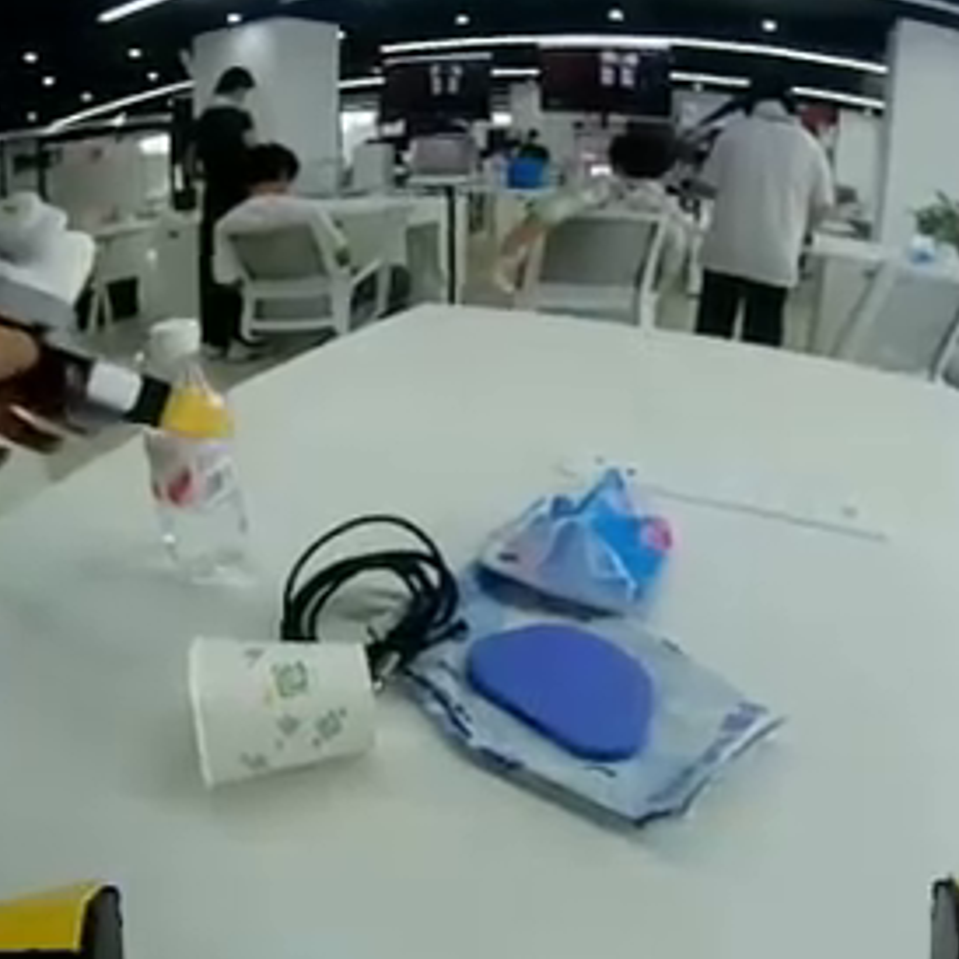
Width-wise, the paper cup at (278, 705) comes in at 57 millimetres.
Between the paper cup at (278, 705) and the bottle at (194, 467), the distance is 195 millimetres.
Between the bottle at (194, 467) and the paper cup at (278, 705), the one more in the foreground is the paper cup.
